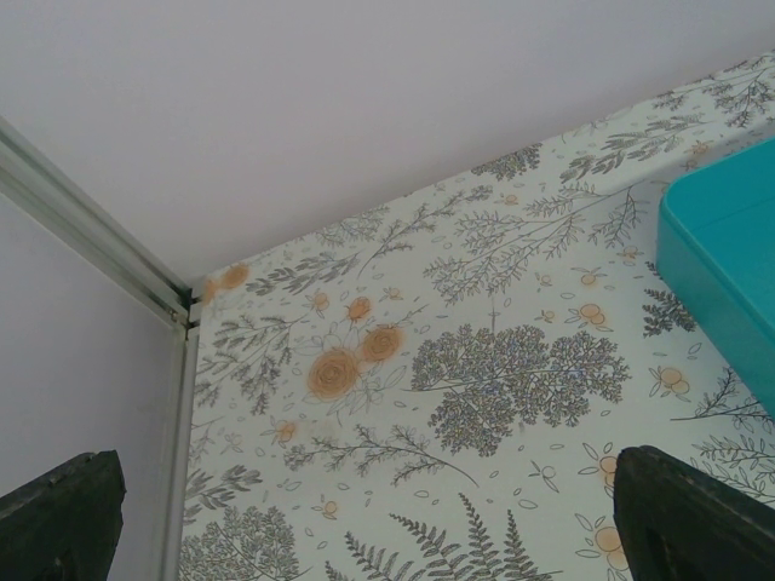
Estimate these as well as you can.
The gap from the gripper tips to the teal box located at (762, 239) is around 32.5 centimetres.
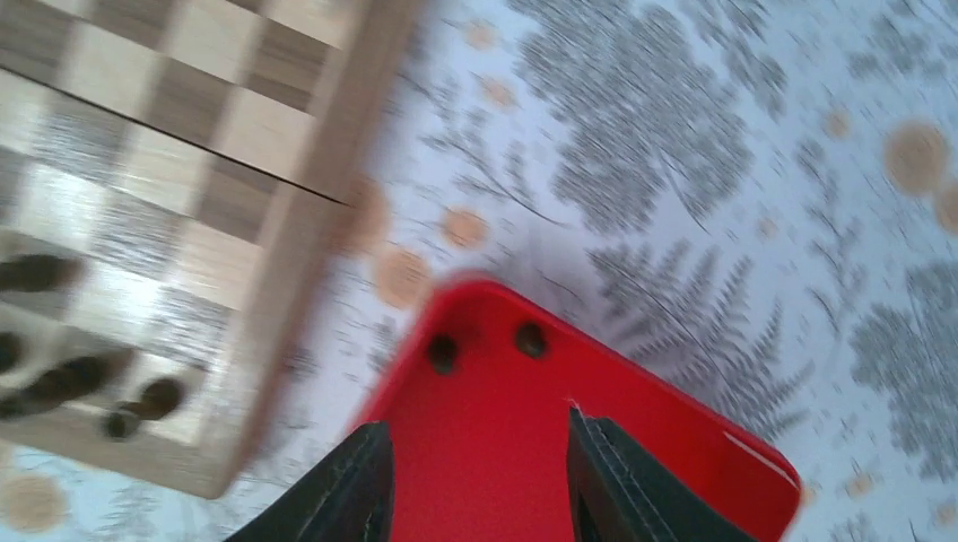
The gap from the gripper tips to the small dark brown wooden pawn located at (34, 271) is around 20.1 centimetres.
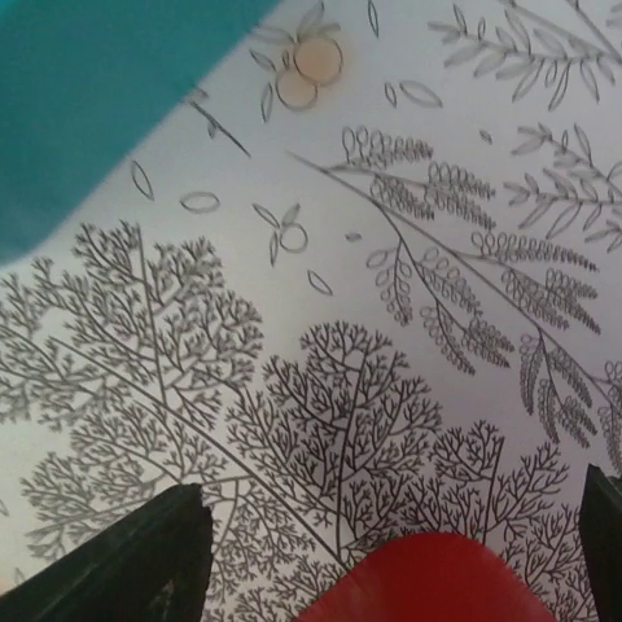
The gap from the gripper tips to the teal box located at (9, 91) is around 8.4 centimetres.
